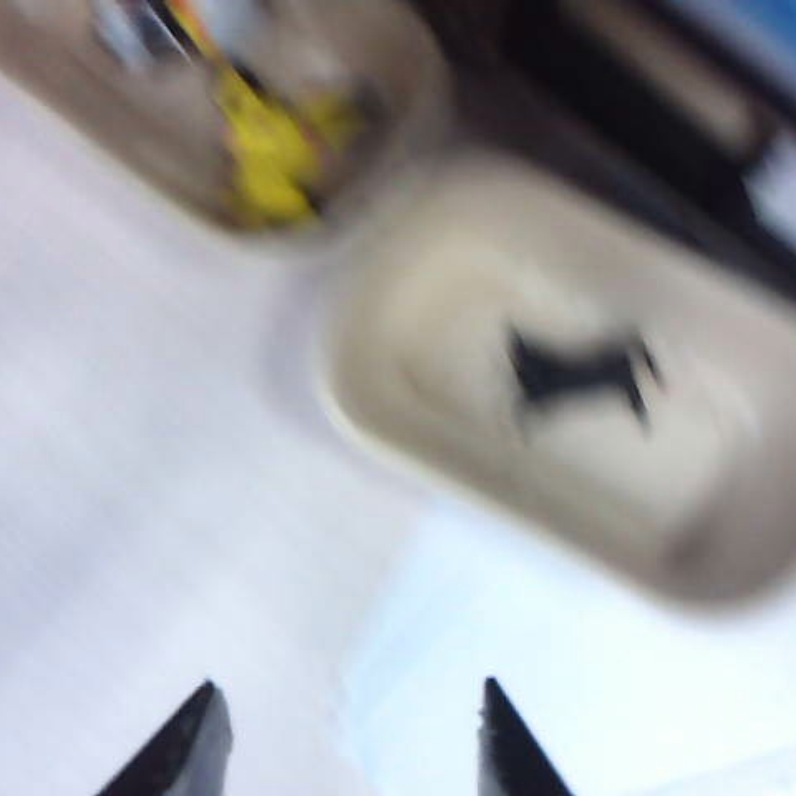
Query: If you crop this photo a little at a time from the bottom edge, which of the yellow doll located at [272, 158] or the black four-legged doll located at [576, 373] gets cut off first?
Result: the black four-legged doll
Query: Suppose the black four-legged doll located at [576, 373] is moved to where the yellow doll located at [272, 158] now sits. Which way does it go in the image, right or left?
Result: left
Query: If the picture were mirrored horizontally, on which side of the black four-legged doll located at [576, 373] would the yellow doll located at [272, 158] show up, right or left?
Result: right
